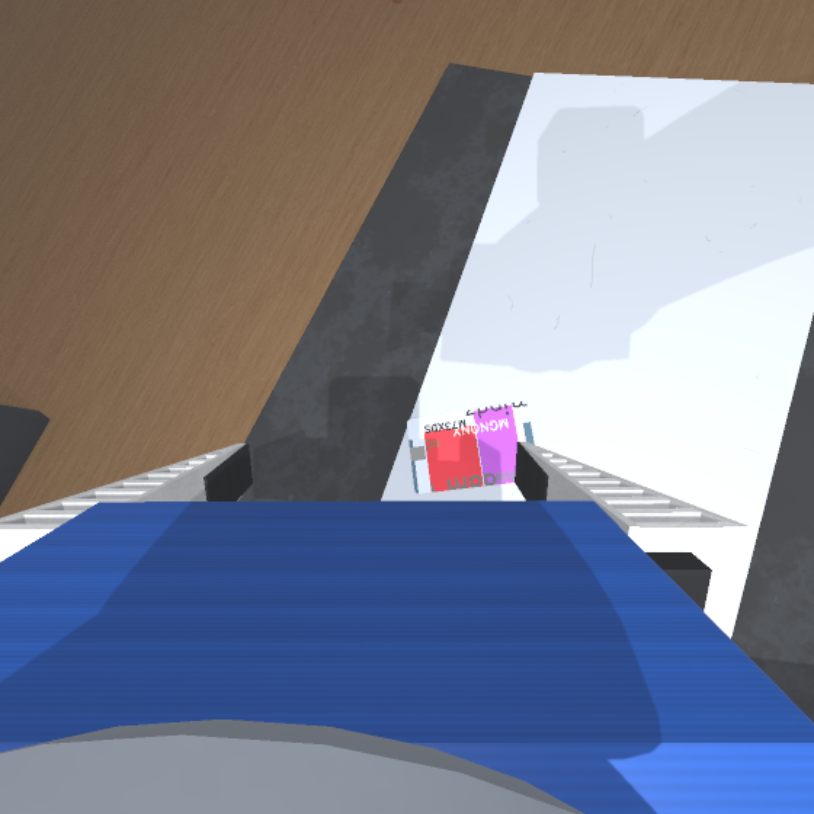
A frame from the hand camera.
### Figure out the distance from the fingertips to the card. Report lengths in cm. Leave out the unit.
13.8

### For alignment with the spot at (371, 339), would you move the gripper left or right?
left

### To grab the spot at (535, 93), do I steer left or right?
right

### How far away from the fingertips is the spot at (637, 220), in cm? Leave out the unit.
26.4

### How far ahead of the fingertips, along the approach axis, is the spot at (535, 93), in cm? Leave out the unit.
22.9

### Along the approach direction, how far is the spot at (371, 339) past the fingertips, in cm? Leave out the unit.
17.8

